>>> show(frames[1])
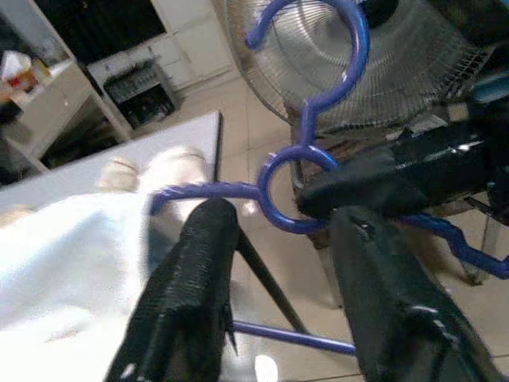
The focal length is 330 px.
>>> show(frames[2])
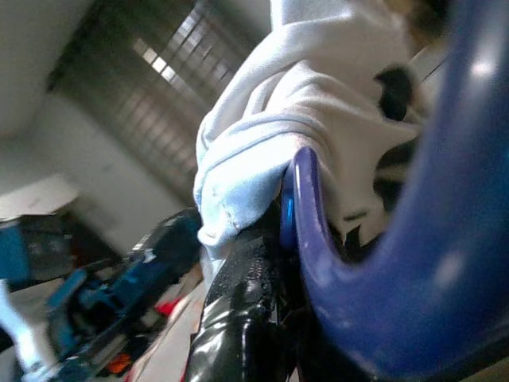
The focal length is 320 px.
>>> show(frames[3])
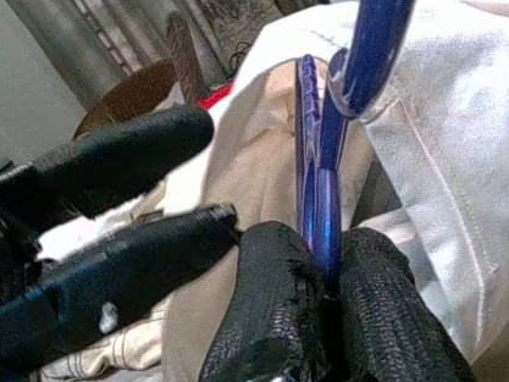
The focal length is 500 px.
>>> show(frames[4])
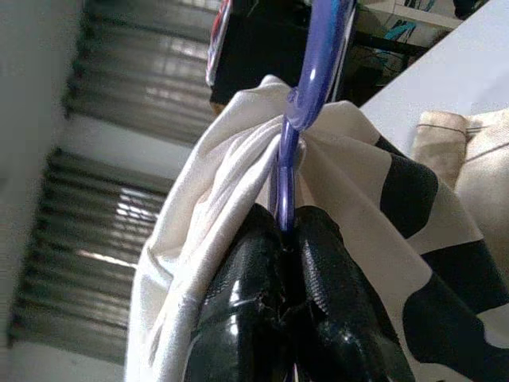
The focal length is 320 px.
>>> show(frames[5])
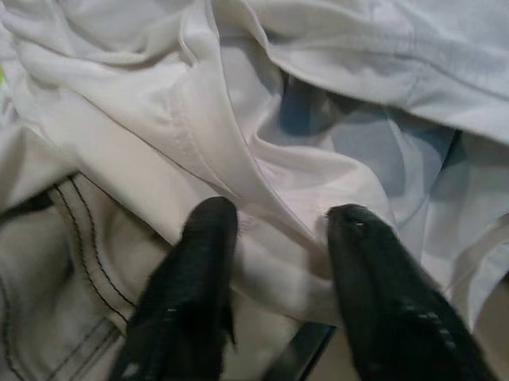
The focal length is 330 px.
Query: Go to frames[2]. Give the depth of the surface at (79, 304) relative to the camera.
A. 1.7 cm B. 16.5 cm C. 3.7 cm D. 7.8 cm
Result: B
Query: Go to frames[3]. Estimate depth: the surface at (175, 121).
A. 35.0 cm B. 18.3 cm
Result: B
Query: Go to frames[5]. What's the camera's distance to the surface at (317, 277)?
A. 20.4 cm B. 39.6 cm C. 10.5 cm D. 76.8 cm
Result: C
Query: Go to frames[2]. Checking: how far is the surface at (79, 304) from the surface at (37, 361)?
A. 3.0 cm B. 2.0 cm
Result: A
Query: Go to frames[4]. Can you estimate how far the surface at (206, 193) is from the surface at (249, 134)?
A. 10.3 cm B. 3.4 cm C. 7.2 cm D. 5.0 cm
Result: B
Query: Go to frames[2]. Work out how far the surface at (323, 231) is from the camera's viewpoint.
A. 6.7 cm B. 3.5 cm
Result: A
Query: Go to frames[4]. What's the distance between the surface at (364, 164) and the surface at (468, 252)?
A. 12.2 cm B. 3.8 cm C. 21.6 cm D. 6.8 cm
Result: D
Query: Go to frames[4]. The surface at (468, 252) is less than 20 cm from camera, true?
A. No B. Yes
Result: B
